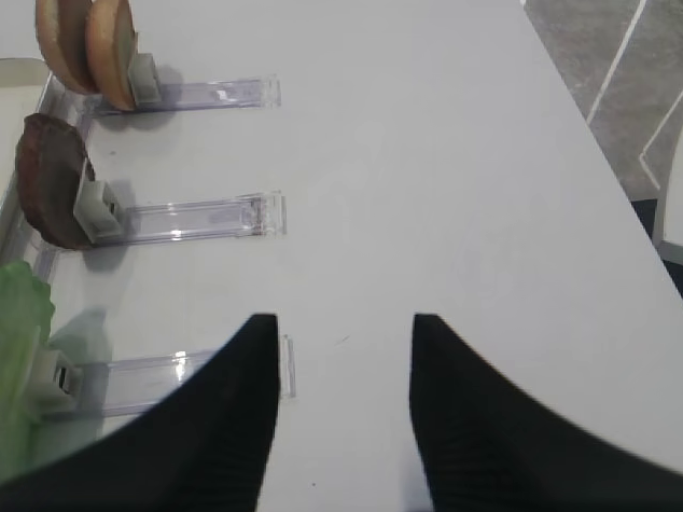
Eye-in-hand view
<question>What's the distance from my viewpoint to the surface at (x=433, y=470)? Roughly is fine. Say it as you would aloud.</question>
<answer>ten centimetres</answer>
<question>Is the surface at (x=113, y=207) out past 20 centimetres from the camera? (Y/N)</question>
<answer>Y</answer>
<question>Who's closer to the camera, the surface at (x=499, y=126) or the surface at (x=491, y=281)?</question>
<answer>the surface at (x=491, y=281)</answer>
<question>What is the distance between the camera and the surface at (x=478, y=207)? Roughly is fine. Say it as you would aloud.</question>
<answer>forty-one centimetres</answer>
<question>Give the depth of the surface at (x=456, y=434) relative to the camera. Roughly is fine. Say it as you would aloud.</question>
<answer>eight centimetres</answer>
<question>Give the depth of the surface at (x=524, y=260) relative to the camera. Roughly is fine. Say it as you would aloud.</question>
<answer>thirty-eight centimetres</answer>
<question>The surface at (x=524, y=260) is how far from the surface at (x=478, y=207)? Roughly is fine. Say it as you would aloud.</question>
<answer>six centimetres</answer>
